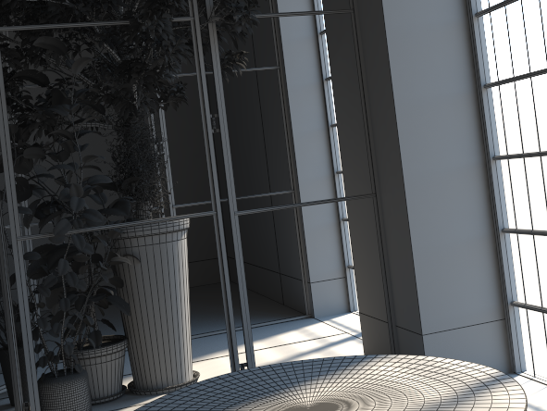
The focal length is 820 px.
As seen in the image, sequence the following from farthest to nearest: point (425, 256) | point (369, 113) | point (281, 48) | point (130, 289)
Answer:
point (281, 48) → point (130, 289) → point (369, 113) → point (425, 256)

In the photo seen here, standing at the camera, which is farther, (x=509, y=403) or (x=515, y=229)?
(x=515, y=229)

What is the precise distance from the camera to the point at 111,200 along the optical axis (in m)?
10.3

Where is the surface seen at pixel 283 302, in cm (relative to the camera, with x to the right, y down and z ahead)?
(11, 96, 828)

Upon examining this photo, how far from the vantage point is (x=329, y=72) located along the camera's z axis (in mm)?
7224

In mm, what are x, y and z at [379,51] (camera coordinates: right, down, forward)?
(613, -895, 4700)

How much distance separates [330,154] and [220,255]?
2840 millimetres

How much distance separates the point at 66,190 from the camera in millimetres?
4463

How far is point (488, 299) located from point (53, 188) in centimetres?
671

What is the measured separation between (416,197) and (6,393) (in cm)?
329

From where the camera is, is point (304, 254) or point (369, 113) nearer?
point (369, 113)

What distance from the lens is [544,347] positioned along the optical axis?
4477mm

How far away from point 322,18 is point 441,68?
2.74 metres

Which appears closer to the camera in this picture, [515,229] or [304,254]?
[515,229]

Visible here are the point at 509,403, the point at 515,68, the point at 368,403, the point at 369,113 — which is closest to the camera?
the point at 509,403

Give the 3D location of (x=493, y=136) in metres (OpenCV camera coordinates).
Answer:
(1.28, -0.40, 4.68)

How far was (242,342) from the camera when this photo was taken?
670 cm

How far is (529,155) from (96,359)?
2926 millimetres

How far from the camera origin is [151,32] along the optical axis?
4.50 meters

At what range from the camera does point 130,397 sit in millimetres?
5418

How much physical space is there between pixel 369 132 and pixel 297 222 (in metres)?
2.53

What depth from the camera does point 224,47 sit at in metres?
9.43

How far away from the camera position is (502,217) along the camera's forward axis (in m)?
4.71
